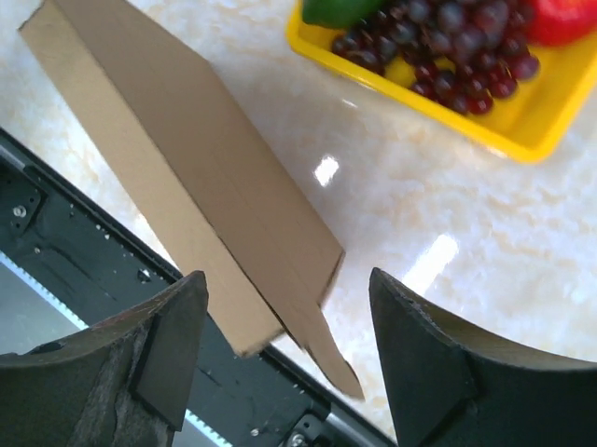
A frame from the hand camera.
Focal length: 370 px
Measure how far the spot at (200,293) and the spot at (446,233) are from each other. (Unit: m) Just about 0.305 m.
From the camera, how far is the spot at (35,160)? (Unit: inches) The spot at (35,160) sits about 18.0 in away.
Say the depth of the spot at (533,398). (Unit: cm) About 5.0 cm.
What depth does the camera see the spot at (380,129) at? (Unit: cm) The depth is 37.4 cm.
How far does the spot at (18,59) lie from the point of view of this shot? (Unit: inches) About 17.5 in.
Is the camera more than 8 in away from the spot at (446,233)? Yep
